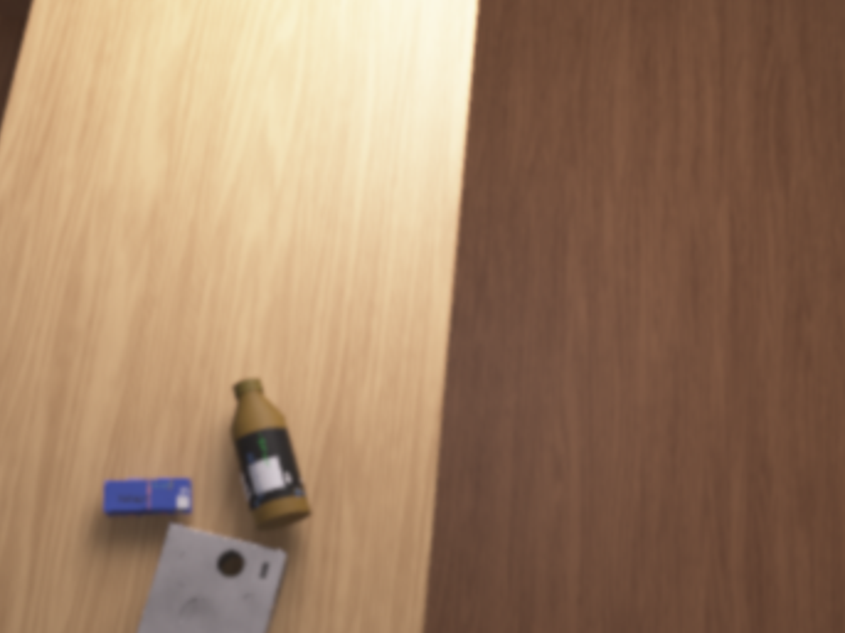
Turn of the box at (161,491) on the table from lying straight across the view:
4°
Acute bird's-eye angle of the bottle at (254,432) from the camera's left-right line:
73°
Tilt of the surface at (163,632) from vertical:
90°
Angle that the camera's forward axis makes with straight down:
23°
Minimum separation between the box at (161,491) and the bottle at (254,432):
5 cm
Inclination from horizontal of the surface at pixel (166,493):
0°
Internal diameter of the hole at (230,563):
3 cm
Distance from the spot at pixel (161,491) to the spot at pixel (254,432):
11 cm
